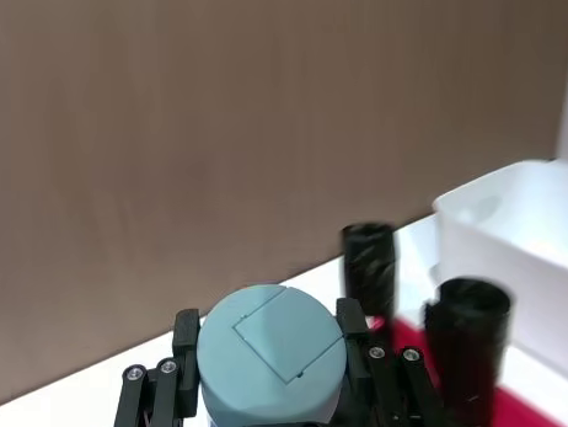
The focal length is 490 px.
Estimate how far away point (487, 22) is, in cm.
66.5
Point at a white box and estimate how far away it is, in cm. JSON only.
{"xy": [546, 229], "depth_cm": 60.3}
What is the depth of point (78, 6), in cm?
40.4
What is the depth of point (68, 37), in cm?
40.6
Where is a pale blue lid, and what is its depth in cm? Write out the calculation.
Position in the image: (269, 342)
Edges: (199, 361), (344, 349)
Apparent size = sqrt((344 - 199)**2 + (361 - 349)**2) = 145 px
Actual size ~ 4.8 cm
Distance = focal length * actual size / apparent size = 490 * 4.8 / 145 = 16.2 cm
